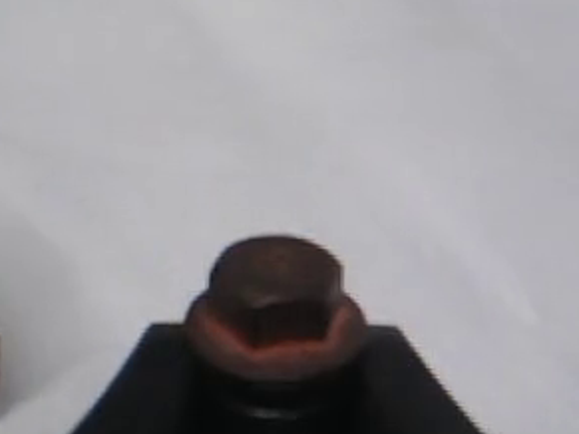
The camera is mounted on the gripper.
Operator: I want to know how far pixel 486,78 is from the camera. A rough figure will do. Don't use digits.
Robot: fifty-one centimetres
Operator: What's the distance to the sleeved bolt near 275,297 from the camera position? A rough figure will do. Don't use digits.
Robot: ten centimetres
Operator: Report the depth value at pixel 239,427. A rough figure will do. Don't use digits.
Robot: ten centimetres
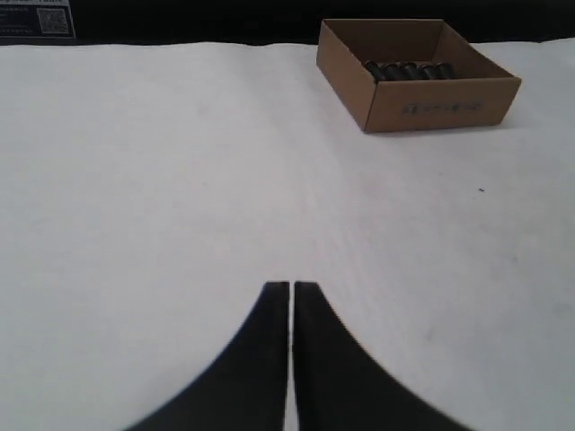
Operator: I want to know how far pixel 340,146 is from the camera. A rough figure will do. Don't use digits.
Robot: forty centimetres
Operator: What's the distance to the box near 440,108 from the camera position? A rough figure will do. Don't use digits.
Robot: forty-one centimetres
Operator: Report the depth value at pixel 92,162. A rough figure will do. Don't use digits.
Robot: thirty-five centimetres
